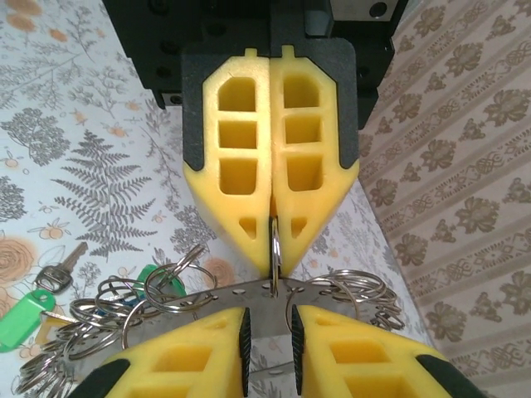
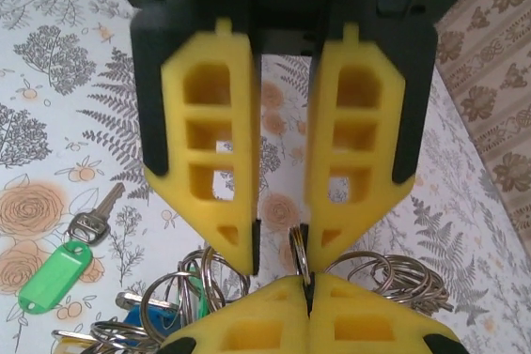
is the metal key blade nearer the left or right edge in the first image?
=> left
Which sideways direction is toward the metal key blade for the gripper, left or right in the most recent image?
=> left
